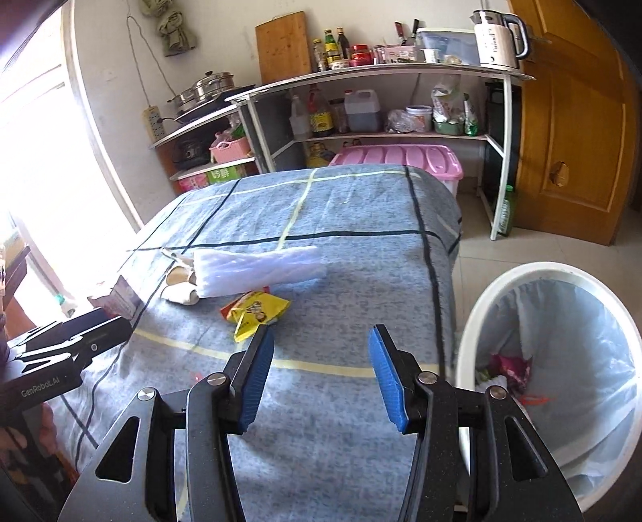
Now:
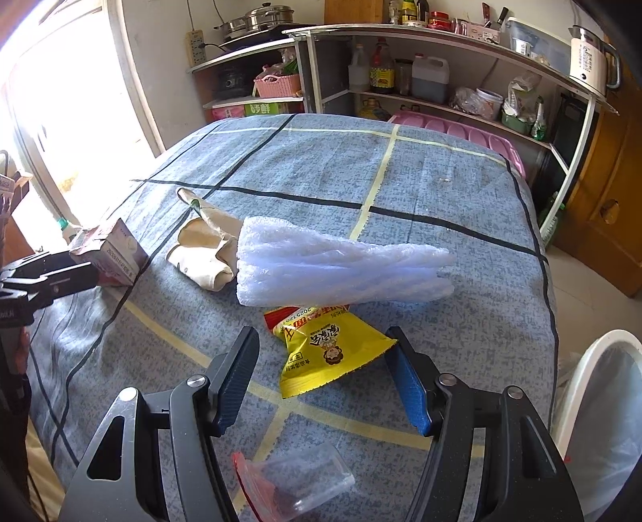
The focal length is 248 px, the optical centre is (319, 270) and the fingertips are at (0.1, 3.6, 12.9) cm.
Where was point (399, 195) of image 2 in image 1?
[306, 224]
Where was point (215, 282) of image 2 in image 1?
[190, 297]
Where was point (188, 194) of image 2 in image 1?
[169, 251]
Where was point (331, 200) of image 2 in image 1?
[261, 239]
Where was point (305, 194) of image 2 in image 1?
[245, 239]
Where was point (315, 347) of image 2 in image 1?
[250, 314]
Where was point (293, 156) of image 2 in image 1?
[238, 214]
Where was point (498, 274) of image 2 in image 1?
[373, 254]
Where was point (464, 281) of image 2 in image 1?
[344, 265]
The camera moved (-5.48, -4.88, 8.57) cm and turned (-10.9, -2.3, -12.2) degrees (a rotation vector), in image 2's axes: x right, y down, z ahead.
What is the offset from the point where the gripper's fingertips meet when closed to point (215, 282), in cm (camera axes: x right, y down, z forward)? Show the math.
Match in image 1: (190, 297)
Lens distortion: large, but it mostly cancels out here
Corrected for the turn = (190, 297) rotated by (10.9, 2.3, 12.2) degrees = (204, 223)
Disparity in y = 223 − 282 = -59 px
Pixels from centre = 223 − 270 = -47 px
Depth = (focal length × move down − pixels from centre × move ahead) ÷ disparity = (248 × (-4.88) − (-47) × 8.57) ÷ (-59) = (-1210.24 − (-402.79)) ÷ (-59) = -807.45 ÷ (-59) = 13.7 cm
Right of the camera ≈ -6.1 cm
Down from the camera ≈ 0.7 cm
From the fingertips = (right, down, depth) − fingertips = (-6.1, 0.7, 13.7) − (0.1, 3.6, 12.9) = (-6.2, -2.9, 0.8) cm
Is that point where the fingertips would close? no
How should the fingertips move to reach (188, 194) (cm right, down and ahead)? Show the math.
Match in image 1: (169, 251)
Lens distortion: large, but it mostly cancels out here
Corrected for the turn = (169, 251) rotated by (10.9, 2.3, 12.2) degrees = (188, 172)
Disparity in y = 172 − 194 = -22 px
Pixels from centre = 172 − 270 = -98 px
Depth = (focal length × move down − pixels from centre × move ahead) ÷ disparity = (248 × (-4.88) − (-98) × 8.57) ÷ (-22) = (-1210.24 − (-839.86)) ÷ (-22) = -370.38 ÷ (-22) = 16.8 cm
Right of the camera ≈ -10.2 cm
Down from the camera ≈ -6.0 cm
From the fingertips = (right, down, depth) − fingertips = (-10.2, -6.0, 16.8) − (0.1, 3.6, 12.9) = (-10.3, -9.6, 3.9) cm
Is that point where the fingertips would close? no
